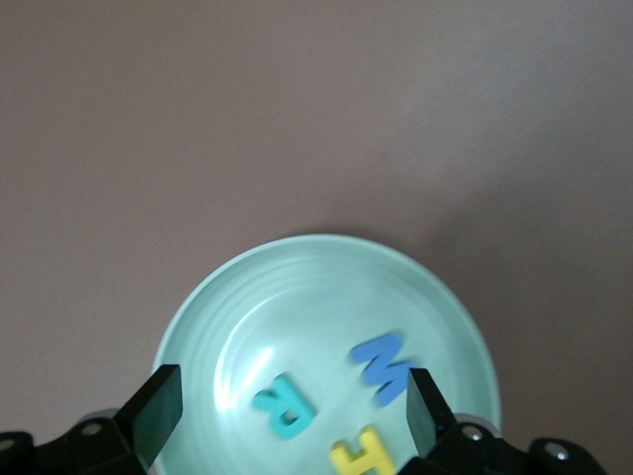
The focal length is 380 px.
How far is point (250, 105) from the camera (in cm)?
26.2
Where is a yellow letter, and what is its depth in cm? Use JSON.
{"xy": [372, 455], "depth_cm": 22.8}
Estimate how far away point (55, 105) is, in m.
0.272
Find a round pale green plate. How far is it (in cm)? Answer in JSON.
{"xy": [287, 309], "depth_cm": 24.6}
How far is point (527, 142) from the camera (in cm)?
24.7
